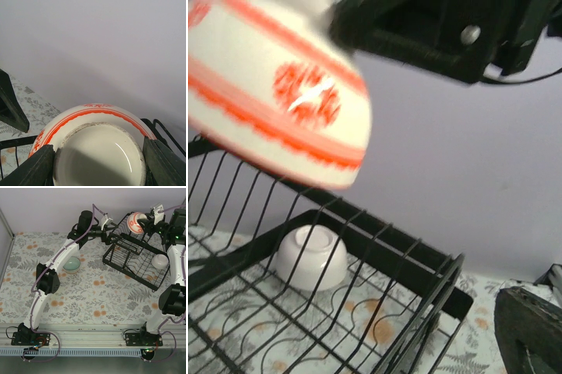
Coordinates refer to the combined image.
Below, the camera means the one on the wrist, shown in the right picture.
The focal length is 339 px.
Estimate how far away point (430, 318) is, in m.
0.183
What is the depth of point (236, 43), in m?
0.113
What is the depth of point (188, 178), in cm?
61.8
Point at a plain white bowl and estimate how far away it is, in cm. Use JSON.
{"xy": [310, 257], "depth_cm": 46.8}
